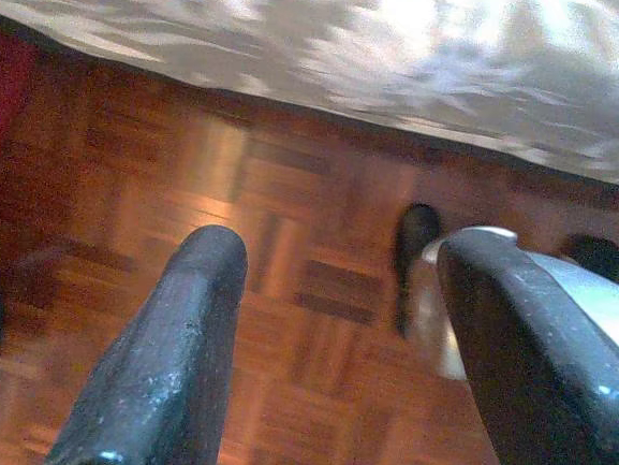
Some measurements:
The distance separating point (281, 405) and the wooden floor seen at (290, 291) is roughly 7.5 in.
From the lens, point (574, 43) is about 9.2 in away.
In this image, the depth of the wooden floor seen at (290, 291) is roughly 27.0 in.
